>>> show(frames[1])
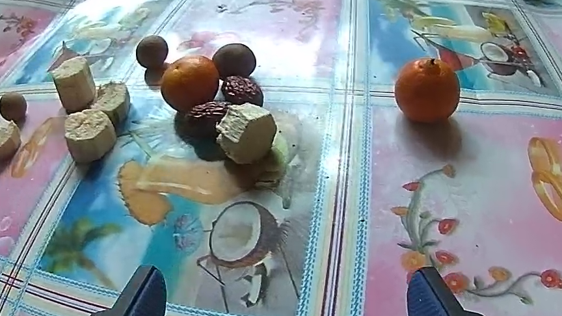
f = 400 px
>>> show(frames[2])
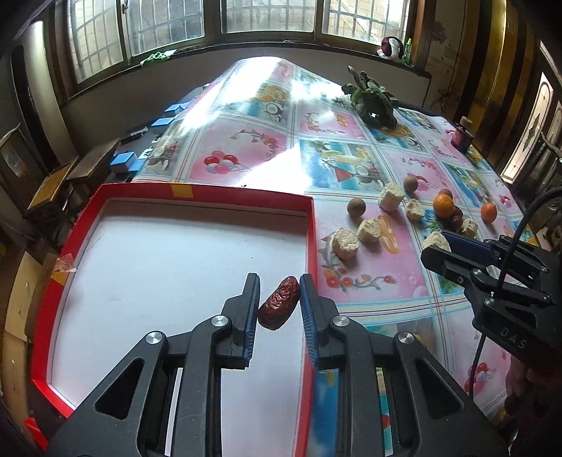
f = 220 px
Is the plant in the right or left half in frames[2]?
right
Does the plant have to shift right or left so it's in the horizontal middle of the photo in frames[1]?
right
